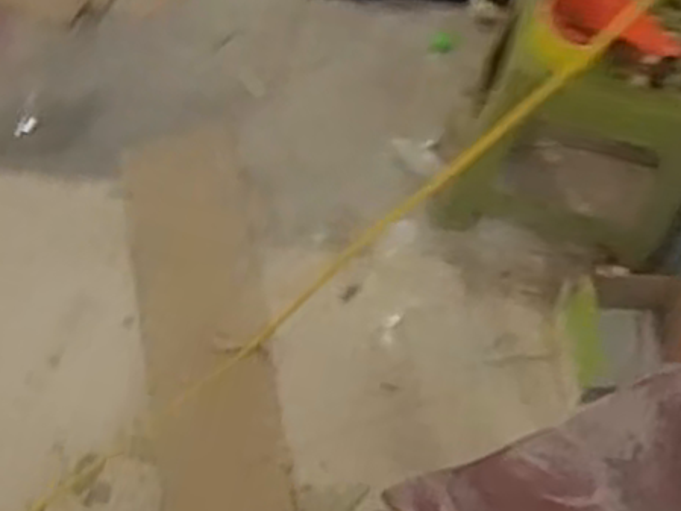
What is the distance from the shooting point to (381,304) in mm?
1566

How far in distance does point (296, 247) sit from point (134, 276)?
24.3cm

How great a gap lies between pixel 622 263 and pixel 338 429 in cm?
47.3

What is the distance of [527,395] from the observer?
62.33 inches

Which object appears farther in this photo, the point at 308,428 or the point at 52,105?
the point at 52,105

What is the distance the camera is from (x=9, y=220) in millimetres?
1581

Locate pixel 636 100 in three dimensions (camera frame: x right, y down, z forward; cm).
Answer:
(36.2, -18.9, 142.1)

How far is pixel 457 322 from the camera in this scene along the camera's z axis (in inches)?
62.58

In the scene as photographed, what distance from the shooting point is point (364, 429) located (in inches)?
58.91

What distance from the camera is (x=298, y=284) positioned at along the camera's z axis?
1.592 metres

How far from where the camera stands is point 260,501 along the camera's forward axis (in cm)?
142.0

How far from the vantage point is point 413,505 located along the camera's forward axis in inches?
19.28

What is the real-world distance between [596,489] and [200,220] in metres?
1.148

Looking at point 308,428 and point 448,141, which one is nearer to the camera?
point 308,428

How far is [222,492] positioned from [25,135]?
0.635m

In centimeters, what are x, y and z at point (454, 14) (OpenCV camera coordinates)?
(18.2, -39.2, 185.1)

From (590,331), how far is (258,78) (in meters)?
0.637

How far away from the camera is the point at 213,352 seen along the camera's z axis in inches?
59.59

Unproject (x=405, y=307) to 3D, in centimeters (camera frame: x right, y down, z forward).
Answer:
(9.1, 7.4, 157.7)
